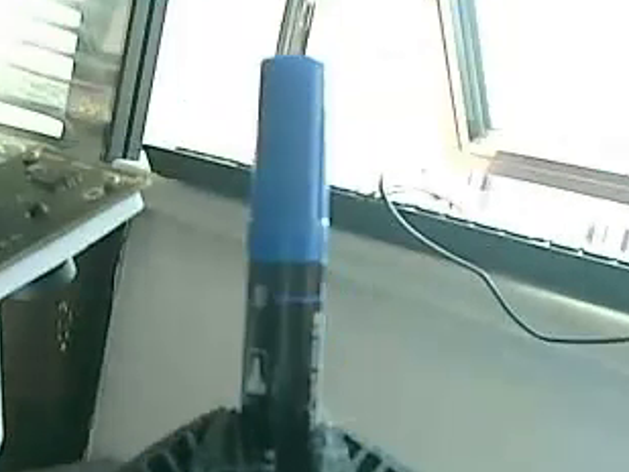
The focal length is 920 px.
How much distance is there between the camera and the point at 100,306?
80.7 cm

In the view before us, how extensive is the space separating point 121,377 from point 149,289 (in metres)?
0.09

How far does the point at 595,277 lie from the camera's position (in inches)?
19.41

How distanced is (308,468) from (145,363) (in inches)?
26.78

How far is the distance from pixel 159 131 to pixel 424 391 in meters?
0.38

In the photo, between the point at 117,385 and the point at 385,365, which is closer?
the point at 385,365

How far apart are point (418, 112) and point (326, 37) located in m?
0.16

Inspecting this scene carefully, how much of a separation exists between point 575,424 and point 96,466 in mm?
464

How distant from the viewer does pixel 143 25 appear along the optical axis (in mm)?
786

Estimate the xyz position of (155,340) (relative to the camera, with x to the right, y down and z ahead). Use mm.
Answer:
(-133, 88, 770)

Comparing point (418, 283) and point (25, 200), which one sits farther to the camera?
point (418, 283)

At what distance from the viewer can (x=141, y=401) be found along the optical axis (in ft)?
2.56

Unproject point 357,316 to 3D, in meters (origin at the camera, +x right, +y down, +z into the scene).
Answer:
(0.029, 0.055, 0.622)

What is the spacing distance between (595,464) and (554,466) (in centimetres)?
2.5

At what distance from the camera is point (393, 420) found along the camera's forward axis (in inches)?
23.60

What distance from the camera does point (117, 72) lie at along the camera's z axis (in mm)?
796

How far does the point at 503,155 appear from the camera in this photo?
1.03 meters

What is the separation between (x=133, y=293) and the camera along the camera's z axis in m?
0.79

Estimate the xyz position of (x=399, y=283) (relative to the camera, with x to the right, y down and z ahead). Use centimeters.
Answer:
(5.4, 3.0, 57.6)

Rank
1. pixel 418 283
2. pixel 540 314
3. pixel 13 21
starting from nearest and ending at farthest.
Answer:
1. pixel 540 314
2. pixel 418 283
3. pixel 13 21

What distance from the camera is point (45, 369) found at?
790 mm

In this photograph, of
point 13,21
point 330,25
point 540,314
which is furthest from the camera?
point 330,25
